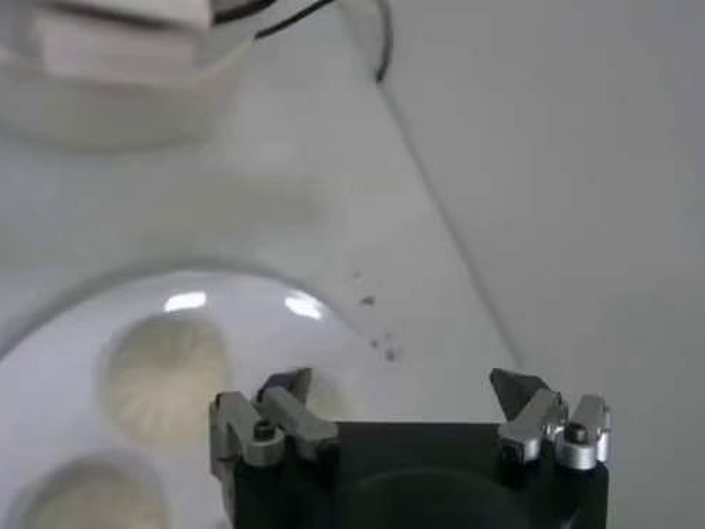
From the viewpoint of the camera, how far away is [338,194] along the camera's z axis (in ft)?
1.635

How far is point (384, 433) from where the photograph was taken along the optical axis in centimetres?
15.8

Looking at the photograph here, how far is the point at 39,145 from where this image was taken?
37.6 centimetres

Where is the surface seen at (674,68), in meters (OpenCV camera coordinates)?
(0.244, -0.149, 0.345)

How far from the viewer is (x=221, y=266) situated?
0.404 m

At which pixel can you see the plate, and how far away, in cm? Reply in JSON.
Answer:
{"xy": [2, 367], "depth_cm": 28.5}

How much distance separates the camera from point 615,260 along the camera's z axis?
41.2 centimetres

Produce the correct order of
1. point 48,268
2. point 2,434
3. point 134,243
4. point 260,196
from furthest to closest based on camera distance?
point 260,196 → point 134,243 → point 48,268 → point 2,434

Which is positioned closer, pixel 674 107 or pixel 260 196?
pixel 674 107

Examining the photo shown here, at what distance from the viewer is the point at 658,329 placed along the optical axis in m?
0.393

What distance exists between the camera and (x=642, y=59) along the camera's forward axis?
1.190 ft

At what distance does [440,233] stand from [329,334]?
21.1 centimetres

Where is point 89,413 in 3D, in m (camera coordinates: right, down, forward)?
(-0.166, 0.094, 0.310)

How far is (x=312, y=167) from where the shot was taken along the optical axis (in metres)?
0.496

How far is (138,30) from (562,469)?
1.020 ft

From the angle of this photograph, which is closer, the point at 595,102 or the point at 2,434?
the point at 2,434

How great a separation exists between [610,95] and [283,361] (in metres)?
0.350

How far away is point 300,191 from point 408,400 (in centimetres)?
22.5
